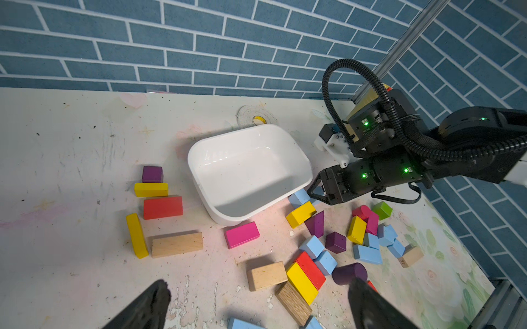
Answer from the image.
> How far must you still advance to be level with the white tray @ (249, 166), in millimetres?
329 mm
> What forward advance puts the fingertips level with the pink brick @ (242, 234), in millimetres?
189 mm
